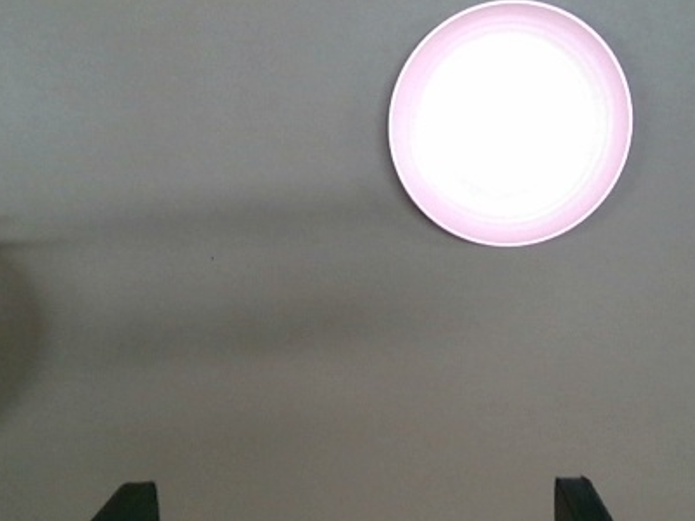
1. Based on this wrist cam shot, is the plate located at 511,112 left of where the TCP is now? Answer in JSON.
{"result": false}
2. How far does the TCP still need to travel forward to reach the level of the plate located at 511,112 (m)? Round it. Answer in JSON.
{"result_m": 0.40}
